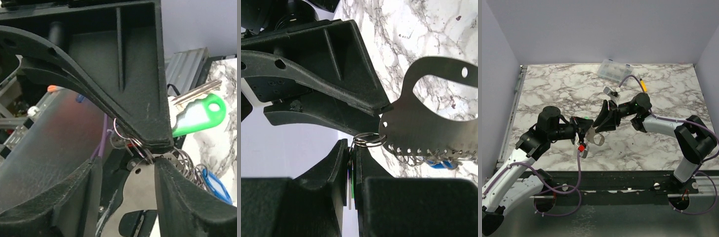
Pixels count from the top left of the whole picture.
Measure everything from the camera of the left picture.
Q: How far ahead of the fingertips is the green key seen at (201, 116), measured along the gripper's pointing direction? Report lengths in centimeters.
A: ~0.9 cm
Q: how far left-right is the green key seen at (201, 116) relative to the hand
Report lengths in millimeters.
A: right 40 mm
